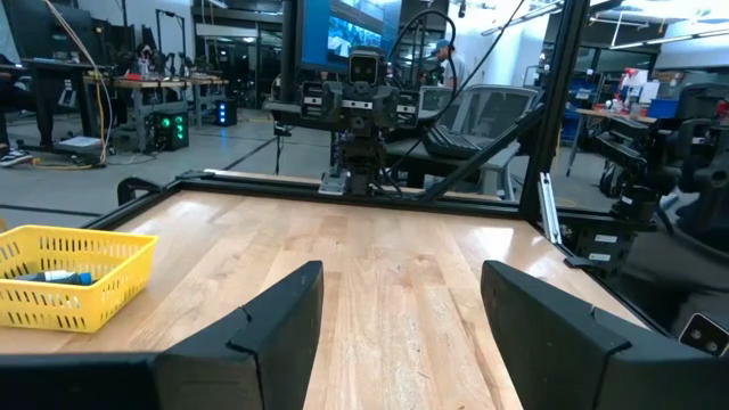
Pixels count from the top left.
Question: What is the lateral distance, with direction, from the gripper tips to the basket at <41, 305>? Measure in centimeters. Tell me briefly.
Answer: Close to 29.6 centimetres left.

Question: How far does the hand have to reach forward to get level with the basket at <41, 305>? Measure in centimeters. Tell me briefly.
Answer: 17.3 centimetres from the fingertips.

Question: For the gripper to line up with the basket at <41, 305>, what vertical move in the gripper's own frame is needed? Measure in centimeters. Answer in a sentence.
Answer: I'd say 13.3 centimetres down.

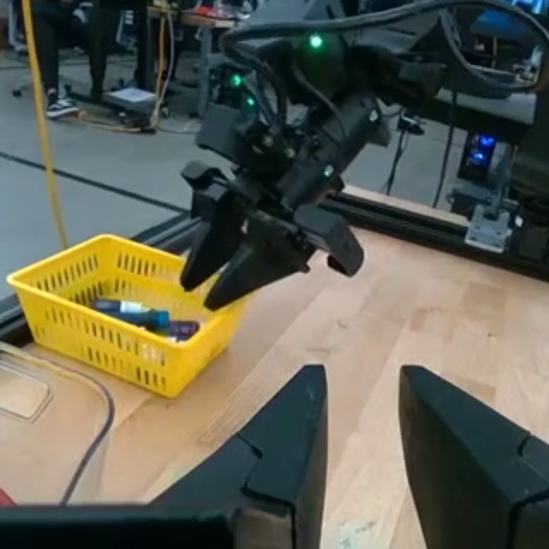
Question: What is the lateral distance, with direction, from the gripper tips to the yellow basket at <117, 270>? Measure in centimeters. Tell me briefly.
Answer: Close to 18.1 centimetres left.

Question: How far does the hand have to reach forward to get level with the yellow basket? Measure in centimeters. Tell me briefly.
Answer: 36.7 centimetres from the fingertips.

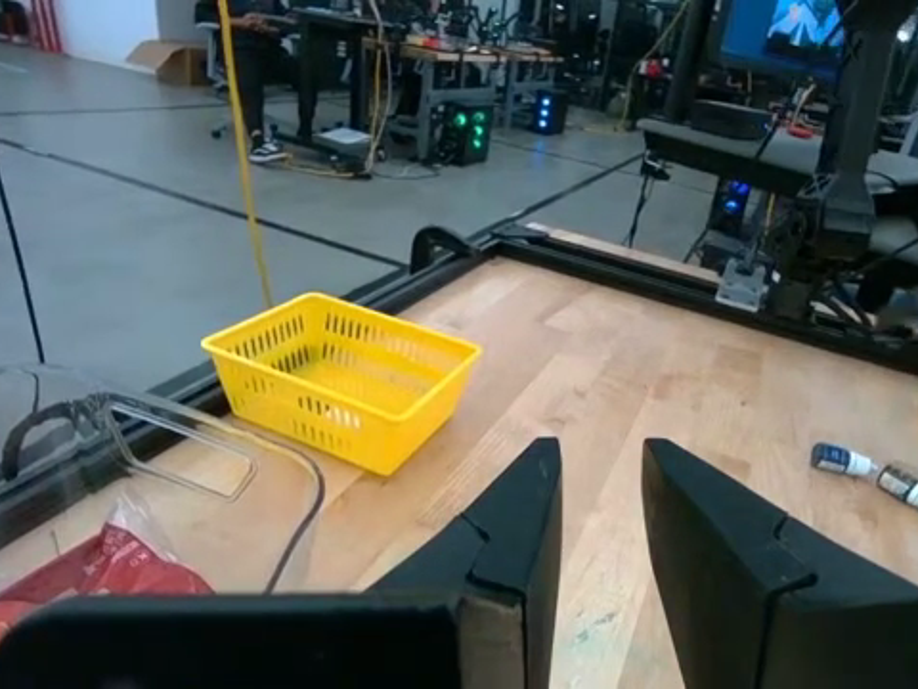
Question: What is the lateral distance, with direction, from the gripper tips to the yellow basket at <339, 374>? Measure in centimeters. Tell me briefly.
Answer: Close to 16.9 centimetres left.

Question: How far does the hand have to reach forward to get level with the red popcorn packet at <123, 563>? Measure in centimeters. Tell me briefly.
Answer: 12.1 centimetres from the fingertips.

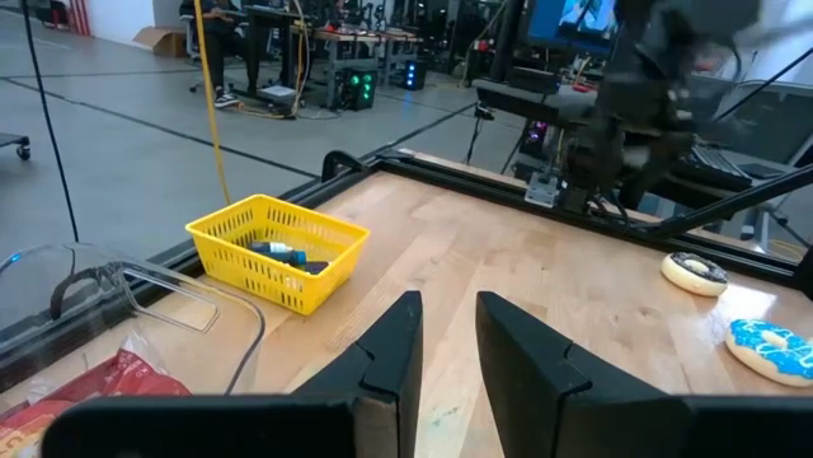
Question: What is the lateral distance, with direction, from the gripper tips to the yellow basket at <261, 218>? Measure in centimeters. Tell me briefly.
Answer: Close to 18.7 centimetres left.

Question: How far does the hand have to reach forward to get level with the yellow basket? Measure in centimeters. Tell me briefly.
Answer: 36.5 centimetres from the fingertips.

